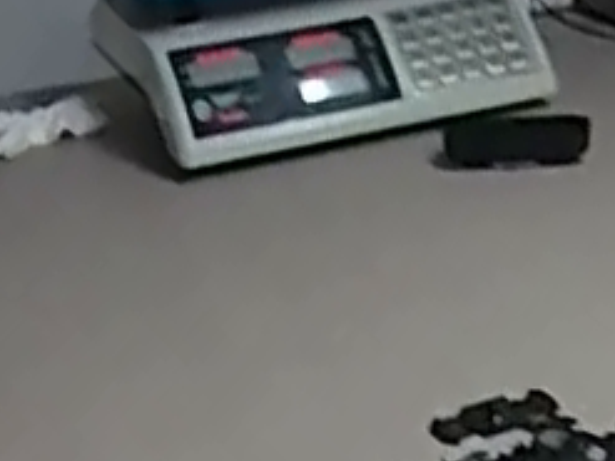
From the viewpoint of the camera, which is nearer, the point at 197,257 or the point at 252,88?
the point at 197,257

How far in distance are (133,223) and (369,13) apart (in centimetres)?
27.7

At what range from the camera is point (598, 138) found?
1042mm

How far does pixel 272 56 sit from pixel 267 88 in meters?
0.031

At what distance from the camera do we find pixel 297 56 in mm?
1147

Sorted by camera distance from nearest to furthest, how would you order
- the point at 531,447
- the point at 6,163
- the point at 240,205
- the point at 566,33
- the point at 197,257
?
the point at 531,447 → the point at 197,257 → the point at 240,205 → the point at 6,163 → the point at 566,33

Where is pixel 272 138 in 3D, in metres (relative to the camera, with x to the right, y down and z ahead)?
(-0.028, -0.073, 1.125)

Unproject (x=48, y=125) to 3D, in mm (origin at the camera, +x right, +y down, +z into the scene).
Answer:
(-223, -90, 1228)

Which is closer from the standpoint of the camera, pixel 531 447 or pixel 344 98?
pixel 531 447

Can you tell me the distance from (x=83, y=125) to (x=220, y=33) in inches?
7.00

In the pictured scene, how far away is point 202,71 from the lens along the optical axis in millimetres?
1120

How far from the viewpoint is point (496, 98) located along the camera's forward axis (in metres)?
1.167

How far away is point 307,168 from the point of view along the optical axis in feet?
3.653

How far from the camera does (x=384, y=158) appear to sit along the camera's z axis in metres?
1.108

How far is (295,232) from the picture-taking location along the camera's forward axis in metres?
1.008

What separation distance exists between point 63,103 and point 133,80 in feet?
0.326

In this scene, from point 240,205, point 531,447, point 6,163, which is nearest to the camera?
point 531,447

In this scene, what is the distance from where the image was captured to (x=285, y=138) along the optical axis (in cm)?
112.7

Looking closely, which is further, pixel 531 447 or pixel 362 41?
pixel 362 41

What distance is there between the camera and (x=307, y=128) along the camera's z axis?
1131 millimetres

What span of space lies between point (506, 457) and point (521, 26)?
1.978 ft

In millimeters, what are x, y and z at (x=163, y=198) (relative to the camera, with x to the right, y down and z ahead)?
(-112, -25, 1097)

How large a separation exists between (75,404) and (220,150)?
17.41 inches
